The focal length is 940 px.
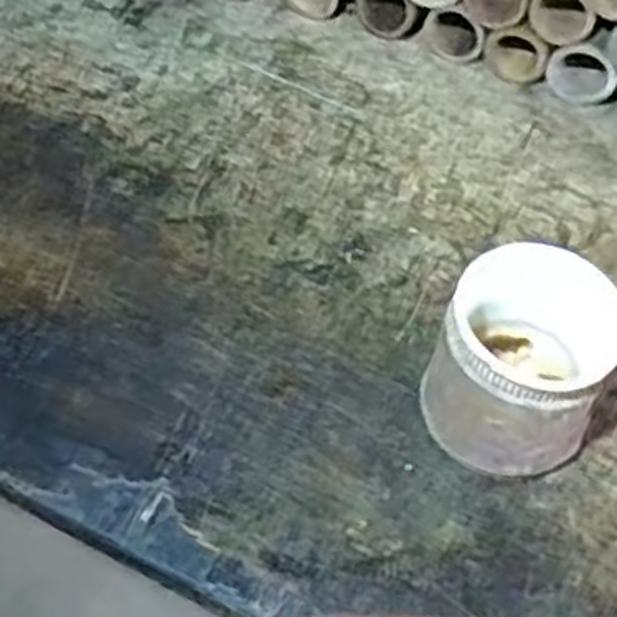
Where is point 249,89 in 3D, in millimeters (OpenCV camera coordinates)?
(-51, -191, 818)

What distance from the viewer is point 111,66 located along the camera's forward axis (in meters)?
0.840

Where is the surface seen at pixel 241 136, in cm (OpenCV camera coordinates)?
(-5.6, -14.4, 78.5)

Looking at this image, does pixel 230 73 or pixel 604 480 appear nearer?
pixel 604 480

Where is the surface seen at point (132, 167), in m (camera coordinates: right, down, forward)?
(-0.144, -0.116, 0.764)

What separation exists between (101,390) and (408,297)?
9.05 inches

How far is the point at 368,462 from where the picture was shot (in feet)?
2.021

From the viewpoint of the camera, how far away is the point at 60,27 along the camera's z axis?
869mm

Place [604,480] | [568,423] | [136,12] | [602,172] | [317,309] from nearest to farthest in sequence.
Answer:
[568,423] → [604,480] → [317,309] → [602,172] → [136,12]

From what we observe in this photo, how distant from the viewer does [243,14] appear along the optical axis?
2.939 feet

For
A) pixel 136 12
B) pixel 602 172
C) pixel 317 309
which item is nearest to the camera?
pixel 317 309

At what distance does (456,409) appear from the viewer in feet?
1.917

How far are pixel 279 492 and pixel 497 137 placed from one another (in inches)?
14.37

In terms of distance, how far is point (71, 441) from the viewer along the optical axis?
627 millimetres

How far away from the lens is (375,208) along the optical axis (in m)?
0.740

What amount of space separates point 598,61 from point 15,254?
0.492m

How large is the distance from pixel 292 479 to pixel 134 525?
0.105 metres

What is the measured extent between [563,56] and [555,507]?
388 mm

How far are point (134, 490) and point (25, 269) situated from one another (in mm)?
207

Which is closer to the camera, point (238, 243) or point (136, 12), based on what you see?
point (238, 243)

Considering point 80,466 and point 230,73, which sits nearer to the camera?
point 80,466

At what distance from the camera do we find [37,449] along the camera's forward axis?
624mm

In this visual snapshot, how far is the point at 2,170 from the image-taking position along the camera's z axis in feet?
2.517
